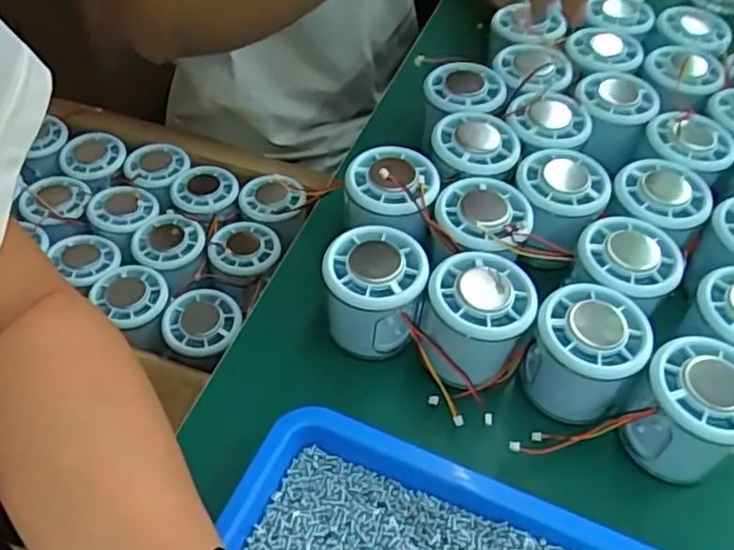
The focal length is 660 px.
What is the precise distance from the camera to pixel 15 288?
11.91 inches

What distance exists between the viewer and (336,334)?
38.2 centimetres

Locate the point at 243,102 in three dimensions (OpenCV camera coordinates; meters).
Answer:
(-0.124, -0.173, 0.668)

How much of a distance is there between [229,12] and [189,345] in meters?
0.242

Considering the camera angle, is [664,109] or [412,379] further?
[664,109]

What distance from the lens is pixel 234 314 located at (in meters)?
0.494

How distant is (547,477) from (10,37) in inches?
13.53

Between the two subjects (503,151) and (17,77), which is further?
(503,151)

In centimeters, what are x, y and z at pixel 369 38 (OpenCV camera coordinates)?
(0.2, -23.3, 65.3)

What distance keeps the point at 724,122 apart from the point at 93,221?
48.1cm

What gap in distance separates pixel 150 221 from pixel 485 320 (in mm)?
322

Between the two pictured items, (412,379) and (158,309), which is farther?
(158,309)

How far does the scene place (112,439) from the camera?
27.4 centimetres

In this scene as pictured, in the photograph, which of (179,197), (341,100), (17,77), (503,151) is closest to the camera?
(17,77)

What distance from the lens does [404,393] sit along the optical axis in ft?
1.255

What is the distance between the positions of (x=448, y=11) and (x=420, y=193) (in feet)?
0.934

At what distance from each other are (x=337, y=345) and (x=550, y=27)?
29.7cm

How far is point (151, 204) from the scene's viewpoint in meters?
0.567

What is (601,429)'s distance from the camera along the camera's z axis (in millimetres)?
342

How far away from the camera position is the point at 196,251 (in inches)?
20.96

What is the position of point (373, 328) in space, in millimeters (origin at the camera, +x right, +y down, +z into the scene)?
(3, 29, 359)

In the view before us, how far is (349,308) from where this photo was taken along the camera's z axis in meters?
0.351

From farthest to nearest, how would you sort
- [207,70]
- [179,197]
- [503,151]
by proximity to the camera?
[207,70], [179,197], [503,151]
